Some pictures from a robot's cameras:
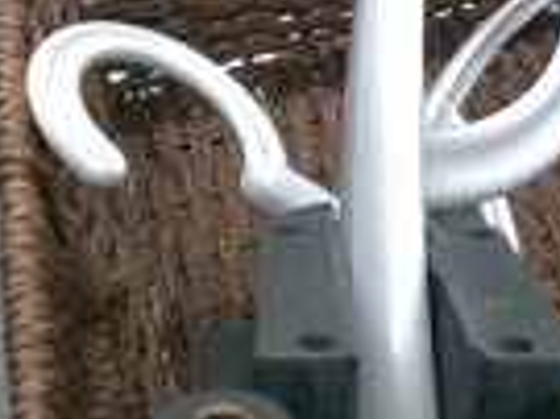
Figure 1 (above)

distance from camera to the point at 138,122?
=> 33.9 centimetres or so.
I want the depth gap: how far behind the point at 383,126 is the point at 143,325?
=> 11.5 centimetres farther.
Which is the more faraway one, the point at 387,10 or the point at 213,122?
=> The point at 213,122 is the farther one.
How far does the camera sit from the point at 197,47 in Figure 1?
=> Depth: 33.5 centimetres.
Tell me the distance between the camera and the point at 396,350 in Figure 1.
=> Maybe 8.9 centimetres.
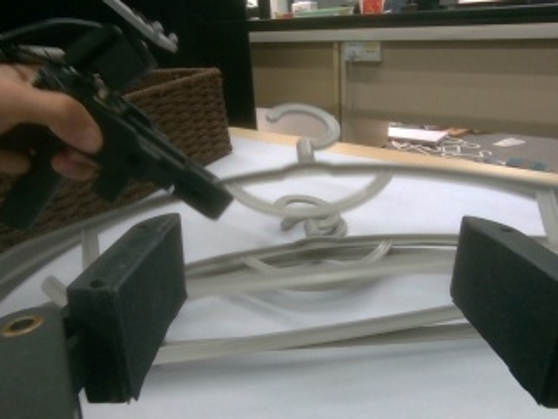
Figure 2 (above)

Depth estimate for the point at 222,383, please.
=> Looks like 22.6 centimetres.
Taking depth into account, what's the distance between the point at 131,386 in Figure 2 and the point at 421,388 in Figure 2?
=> Looks like 18.8 centimetres.
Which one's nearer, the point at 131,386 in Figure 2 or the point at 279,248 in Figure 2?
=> The point at 131,386 in Figure 2 is nearer.
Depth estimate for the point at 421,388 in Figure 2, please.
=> 21.1 centimetres from the camera.
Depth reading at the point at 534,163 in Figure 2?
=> It's about 191.0 centimetres away.
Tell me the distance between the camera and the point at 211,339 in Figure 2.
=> Estimated at 24.5 centimetres.
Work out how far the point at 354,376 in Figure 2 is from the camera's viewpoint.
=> Around 22.2 centimetres.
